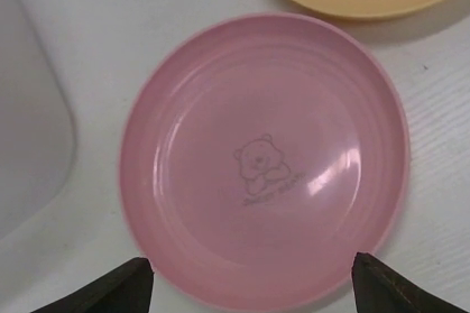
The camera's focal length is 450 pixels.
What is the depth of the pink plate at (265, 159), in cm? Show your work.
Real span ≈ 19.8 cm
Opposite edges: (162, 274), (364, 51)
Span in the image = sqrt((364 - 162)^2 + (274 - 51)^2) = 301 px
Distance = focal length * real span / span in the image = 450 * 19.8 / 301 = 29.6 cm
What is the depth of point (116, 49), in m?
0.359
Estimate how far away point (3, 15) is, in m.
0.333
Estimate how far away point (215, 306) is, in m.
0.288
